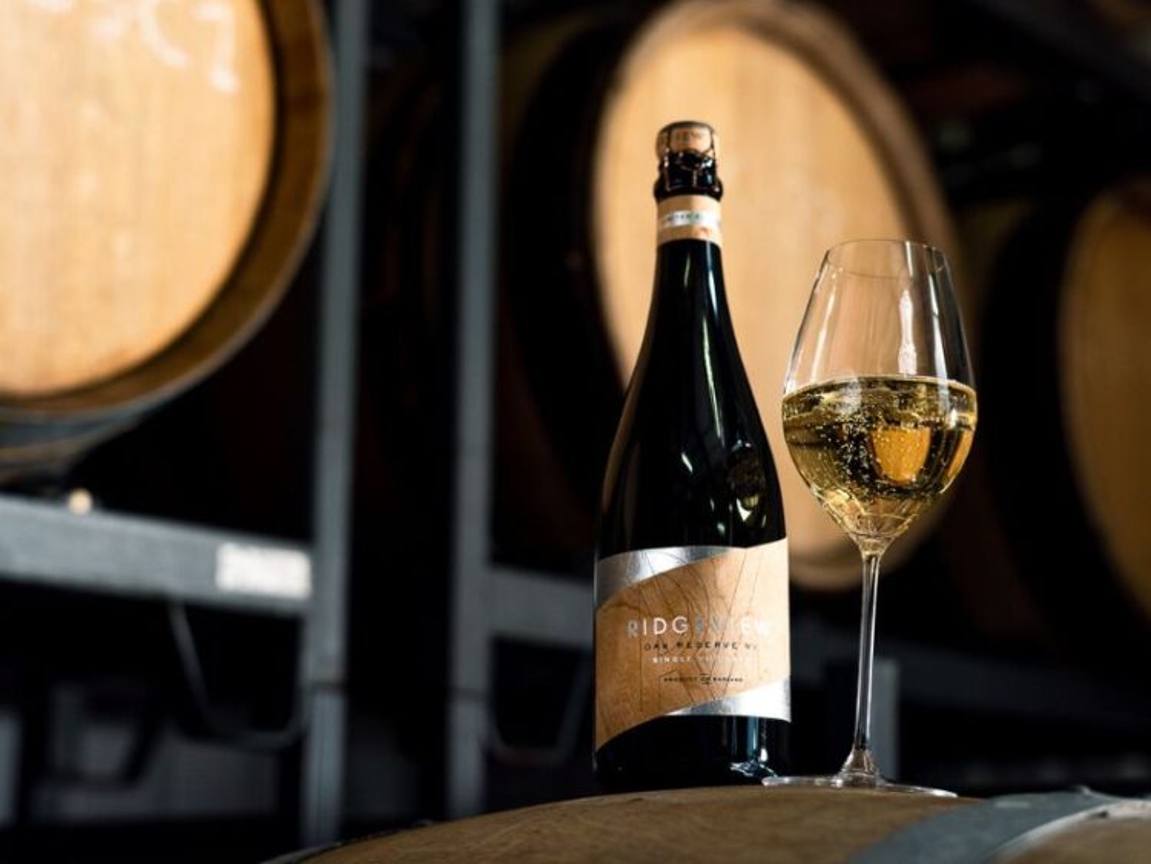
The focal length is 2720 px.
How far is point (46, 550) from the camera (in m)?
1.63
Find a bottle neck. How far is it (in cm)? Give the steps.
Location: (689, 272)
Edge pixels: (689, 195), (689, 339)
Size in the image = 339 − 195 = 144 px
Actual size ≈ 7.1 cm
Depth = focal length × actual size / size in the image = 2720 × 7.1 / 144 = 134.1 cm
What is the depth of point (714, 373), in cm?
134.5
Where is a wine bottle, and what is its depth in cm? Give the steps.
Location: (688, 528)
Edge pixels: (688, 123), (692, 781)
Size in the image = √((692 − 688)² + (781 − 123)²) = 658 px
Actual size ≈ 30.5 cm
Depth = focal length × actual size / size in the image = 2720 × 30.5 / 658 = 126.1 cm
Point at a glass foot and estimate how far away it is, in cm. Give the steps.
Location: (855, 783)
Edge pixels: (765, 777), (953, 792)
Size in the image = √((953 − 765)² + (792 − 777)²) = 189 px
Actual size ≈ 8.4 cm
Depth = focal length × actual size / size in the image = 2720 × 8.4 / 189 = 120.9 cm
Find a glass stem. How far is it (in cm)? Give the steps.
Location: (864, 680)
Edge pixels: (858, 775), (872, 553)
Size in the image = √((872 − 858)² + (775 − 553)²) = 222 px
Actual size ≈ 10.4 cm
Depth = focal length × actual size / size in the image = 2720 × 10.4 / 222 = 127.4 cm
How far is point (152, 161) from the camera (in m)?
1.74
